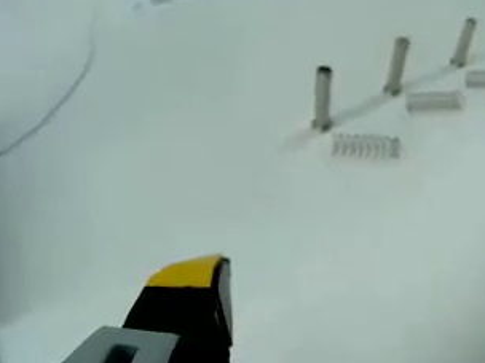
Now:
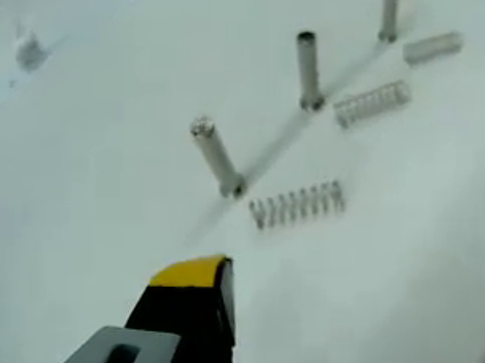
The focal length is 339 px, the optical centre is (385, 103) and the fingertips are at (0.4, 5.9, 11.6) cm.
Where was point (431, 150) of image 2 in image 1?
[467, 144]
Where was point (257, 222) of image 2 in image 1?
[333, 149]
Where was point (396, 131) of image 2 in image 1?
[447, 127]
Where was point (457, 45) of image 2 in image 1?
out of view
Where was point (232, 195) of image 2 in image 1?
[319, 129]
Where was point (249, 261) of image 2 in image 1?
[320, 176]
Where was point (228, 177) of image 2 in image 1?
[322, 115]
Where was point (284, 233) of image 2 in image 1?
[351, 163]
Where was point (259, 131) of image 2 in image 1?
[350, 95]
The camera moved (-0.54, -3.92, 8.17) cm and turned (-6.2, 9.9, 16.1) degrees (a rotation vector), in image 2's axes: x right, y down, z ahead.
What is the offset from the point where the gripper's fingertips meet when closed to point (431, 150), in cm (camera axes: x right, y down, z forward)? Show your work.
In image 1: (467, 144)
Lens distortion: small
Without the rotation = (467, 144) rotated by (6.2, -9.9, -16.1) degrees = (410, 91)
Disparity in y = 91 - 150 = -59 px
Pixels from centre = 91 - 103 = -12 px
Depth = (focal length * move down - pixels from centre * move ahead) / disparity = (339 * (-3.92) - (-12) * 8.17) / (-59) = (-1328.88 - (-98.04)) / (-59) = -1230.84 / (-59) = 20.9 cm
Right of the camera = (x - centre x) * depth / focal length = (431 - 385) * 20.9 / 339 = 2.8 cm
Down from the camera = (y - centre y) * depth / focal length = (150 - 103) * 20.9 / 339 = 2.9 cm
From the fingertips = (right, down, depth) - fingertips = (2.8, 2.9, 20.9) - (0.4, 5.9, 11.6) = (2.4, -3.0, 9.3) cm
Between the fingers? no
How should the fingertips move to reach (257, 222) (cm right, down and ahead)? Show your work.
In image 1: (333, 149)
Lens distortion: too large to triangulate
Depth by eye: about 16.4 cm
Right of the camera: about -6.8 cm
Down from the camera: about 6.4 cm
From the fingertips = (right, down, depth) - fingertips = (-6.8, 6.4, 16.4) - (0.4, 5.9, 11.6) = (-7.2, 0.5, 4.8) cm
Between the fingers? no
